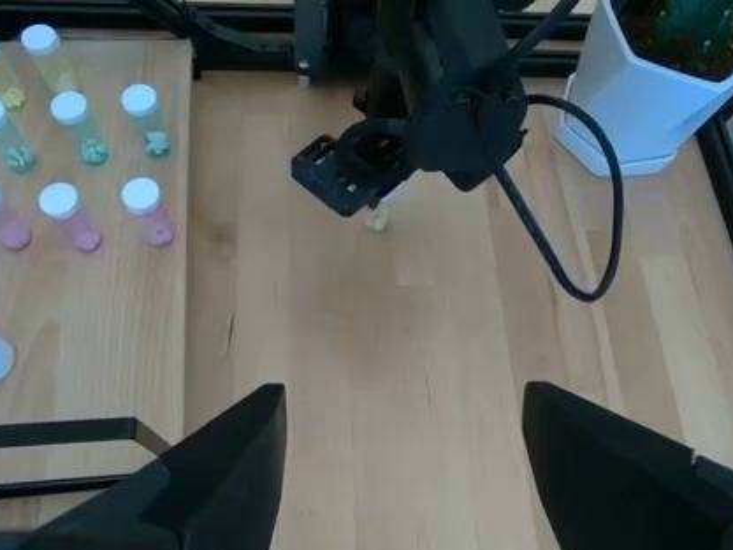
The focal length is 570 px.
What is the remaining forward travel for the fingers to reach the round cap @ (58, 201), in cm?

Approximately 30.5 cm.

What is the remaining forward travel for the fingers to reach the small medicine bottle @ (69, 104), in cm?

Approximately 37.2 cm.

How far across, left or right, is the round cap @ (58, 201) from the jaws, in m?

Left by 0.218 m.

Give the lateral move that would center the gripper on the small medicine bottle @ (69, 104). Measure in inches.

Left by 9.1 in.

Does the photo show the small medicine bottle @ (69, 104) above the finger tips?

Yes.

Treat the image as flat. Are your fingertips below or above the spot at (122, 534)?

Above.

